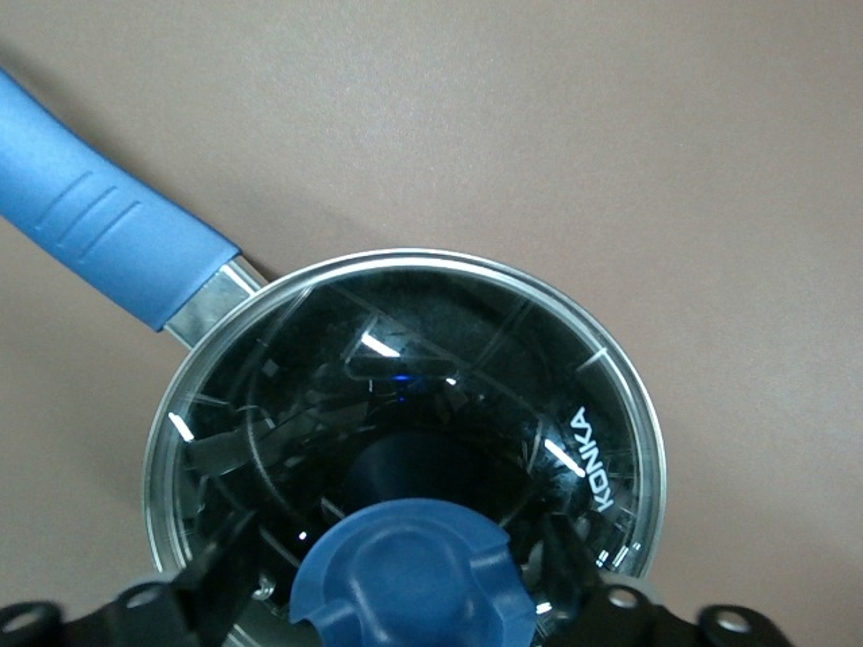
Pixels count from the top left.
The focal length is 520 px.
> A tool is carried from the handle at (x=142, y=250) straight over to the blue knob. Does it head right or left in the picture? Return JSON.
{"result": "right"}
> Does the handle come after or before the image centre in a left-to-right scan? Return JSON.
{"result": "before"}
